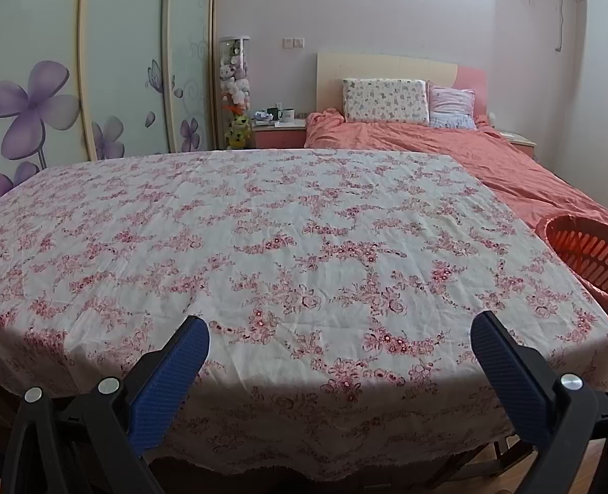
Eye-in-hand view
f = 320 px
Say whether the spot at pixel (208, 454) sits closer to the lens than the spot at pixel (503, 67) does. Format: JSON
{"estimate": true}

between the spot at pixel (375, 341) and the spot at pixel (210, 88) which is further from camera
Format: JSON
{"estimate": "spot at pixel (210, 88)"}

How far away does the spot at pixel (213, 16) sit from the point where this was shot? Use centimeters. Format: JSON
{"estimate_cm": 203.8}

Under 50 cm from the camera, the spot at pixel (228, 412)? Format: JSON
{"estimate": true}

